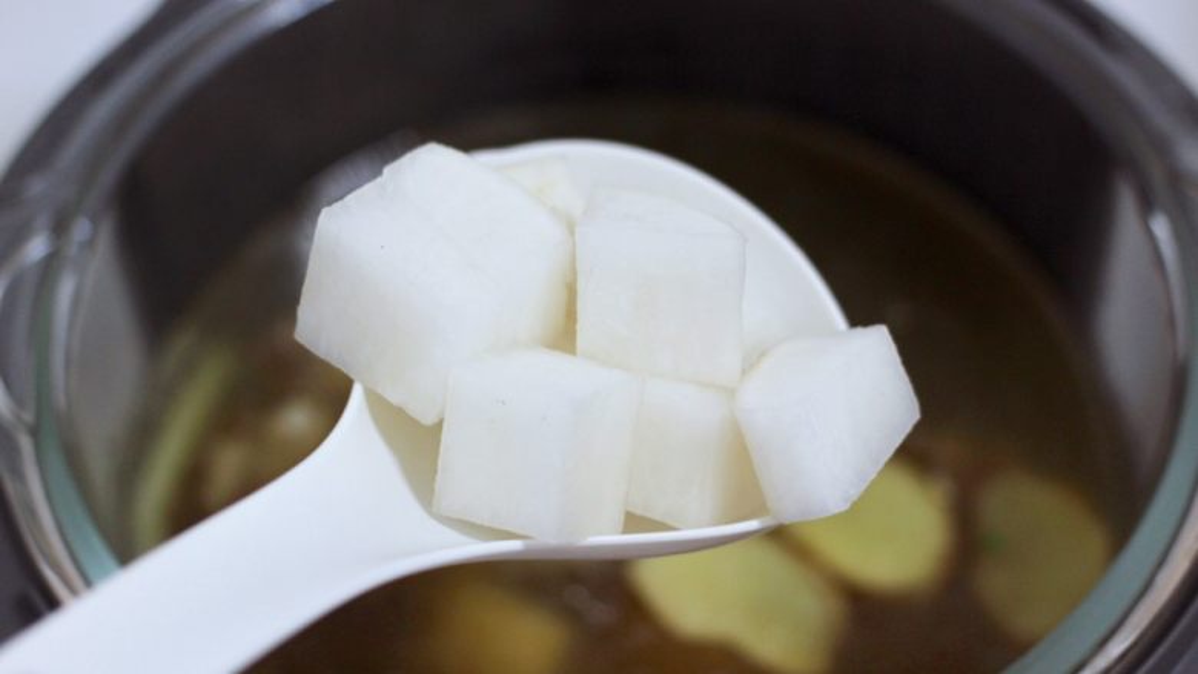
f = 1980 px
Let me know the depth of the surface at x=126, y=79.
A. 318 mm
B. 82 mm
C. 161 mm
A. 318 mm
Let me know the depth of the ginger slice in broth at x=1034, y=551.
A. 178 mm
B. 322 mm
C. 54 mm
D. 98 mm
B. 322 mm
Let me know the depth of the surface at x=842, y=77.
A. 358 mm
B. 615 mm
A. 358 mm
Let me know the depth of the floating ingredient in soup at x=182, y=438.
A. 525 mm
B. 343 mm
B. 343 mm
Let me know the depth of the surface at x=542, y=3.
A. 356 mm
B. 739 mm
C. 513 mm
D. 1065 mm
A. 356 mm
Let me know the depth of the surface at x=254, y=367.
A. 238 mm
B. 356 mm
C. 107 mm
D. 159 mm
B. 356 mm
